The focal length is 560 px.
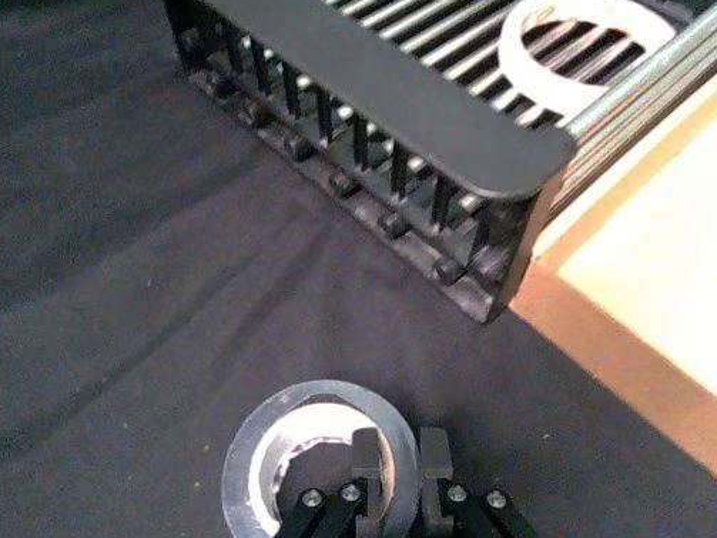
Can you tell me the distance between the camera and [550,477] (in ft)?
0.620

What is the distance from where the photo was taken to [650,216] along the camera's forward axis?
251mm

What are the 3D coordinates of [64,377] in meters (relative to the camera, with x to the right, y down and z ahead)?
(-0.111, 0.041, 0.216)

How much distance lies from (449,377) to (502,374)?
0.020 meters

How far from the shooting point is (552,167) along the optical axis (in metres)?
0.152

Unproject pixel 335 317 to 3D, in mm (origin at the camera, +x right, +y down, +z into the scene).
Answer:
(-9, 20, 227)

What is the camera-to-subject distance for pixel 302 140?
26.7 cm

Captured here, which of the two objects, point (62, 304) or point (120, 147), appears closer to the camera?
point (62, 304)

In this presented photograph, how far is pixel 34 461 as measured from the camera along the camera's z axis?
197 millimetres

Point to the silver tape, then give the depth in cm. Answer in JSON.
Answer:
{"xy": [292, 455], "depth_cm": 19.1}

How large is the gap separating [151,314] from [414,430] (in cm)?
11.5

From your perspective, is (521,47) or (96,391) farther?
(521,47)

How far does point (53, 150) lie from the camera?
0.286 metres

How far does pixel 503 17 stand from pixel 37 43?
27.5 cm

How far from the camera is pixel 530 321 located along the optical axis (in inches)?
8.74

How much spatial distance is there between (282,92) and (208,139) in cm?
4.5

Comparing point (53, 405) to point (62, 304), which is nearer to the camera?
point (53, 405)

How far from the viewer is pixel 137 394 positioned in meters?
0.211
